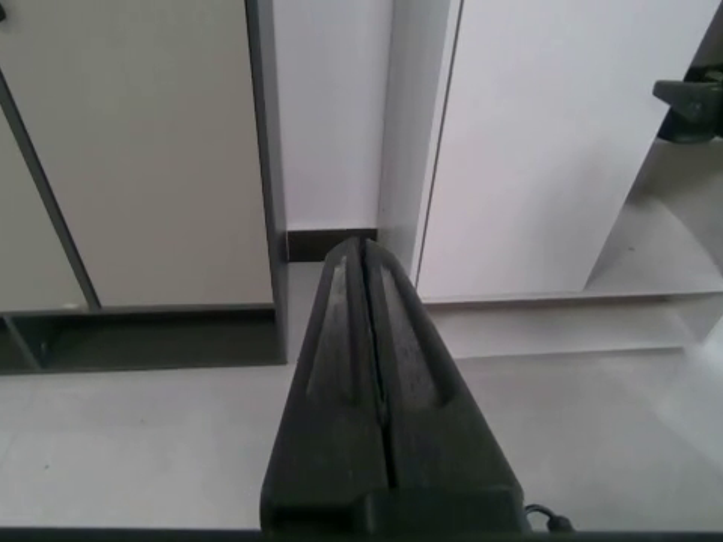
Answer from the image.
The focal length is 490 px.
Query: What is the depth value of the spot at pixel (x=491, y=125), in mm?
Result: Approximately 538 mm
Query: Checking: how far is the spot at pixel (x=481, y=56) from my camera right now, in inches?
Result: Approximately 19.3 in
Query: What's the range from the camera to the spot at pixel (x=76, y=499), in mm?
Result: Approximately 596 mm
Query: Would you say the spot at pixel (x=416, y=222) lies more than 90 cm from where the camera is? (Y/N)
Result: N
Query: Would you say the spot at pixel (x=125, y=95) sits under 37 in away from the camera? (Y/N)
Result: Y
